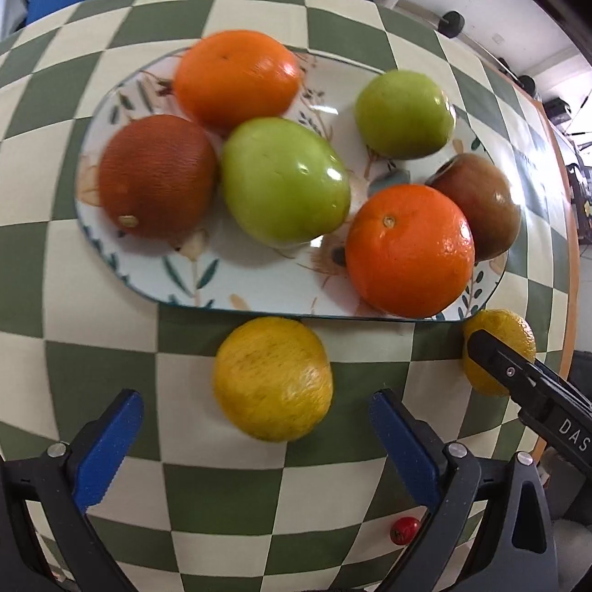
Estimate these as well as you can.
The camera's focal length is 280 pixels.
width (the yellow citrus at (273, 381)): 4.9 cm
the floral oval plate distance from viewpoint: 13.2 cm
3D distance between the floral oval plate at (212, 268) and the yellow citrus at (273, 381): 6.2 cm
